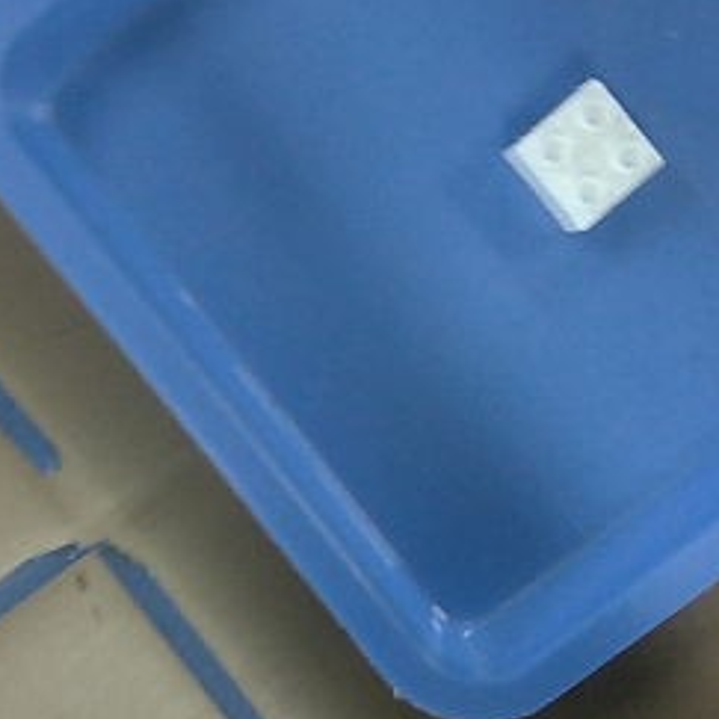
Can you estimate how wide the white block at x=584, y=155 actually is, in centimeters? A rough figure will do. Approx. 3 cm.
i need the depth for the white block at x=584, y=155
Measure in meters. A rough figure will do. Approx. 0.41 m.
